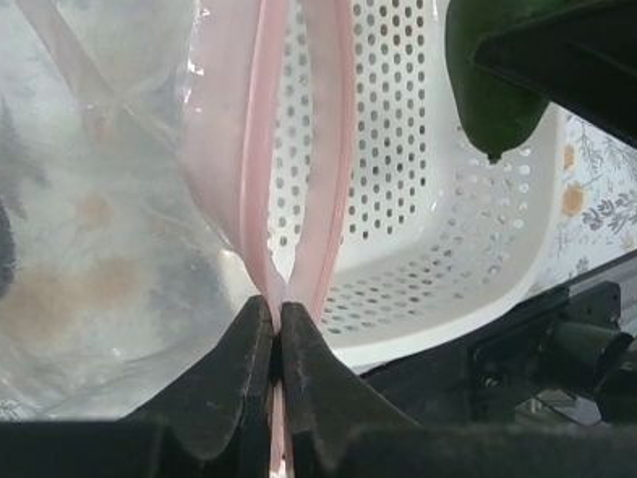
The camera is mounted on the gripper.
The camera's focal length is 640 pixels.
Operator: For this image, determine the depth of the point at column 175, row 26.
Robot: 12.9 inches
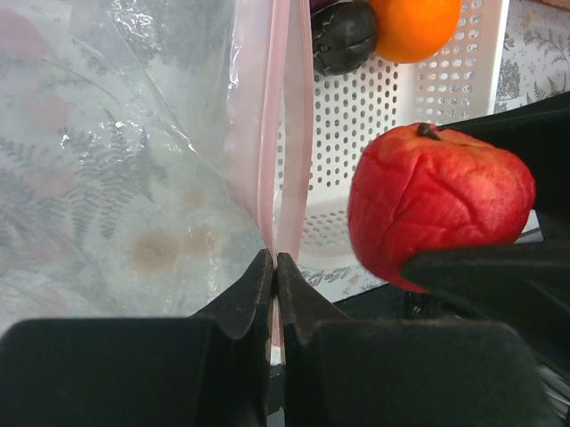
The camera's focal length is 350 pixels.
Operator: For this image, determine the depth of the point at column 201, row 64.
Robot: 10.8 inches
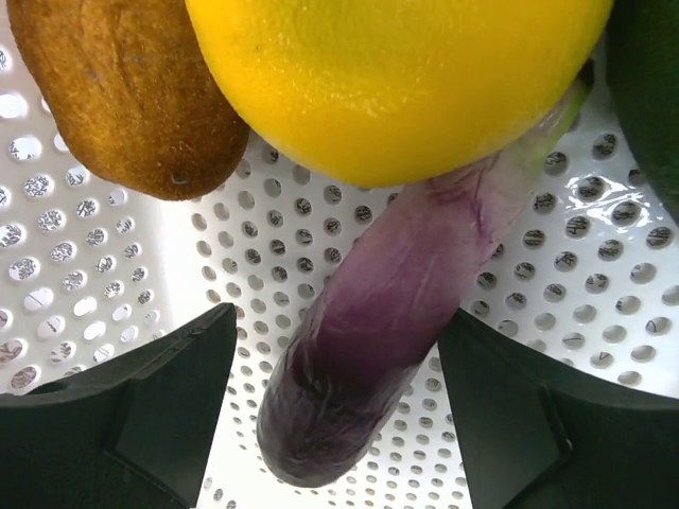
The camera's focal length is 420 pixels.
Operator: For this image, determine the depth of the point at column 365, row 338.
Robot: 4.1 inches
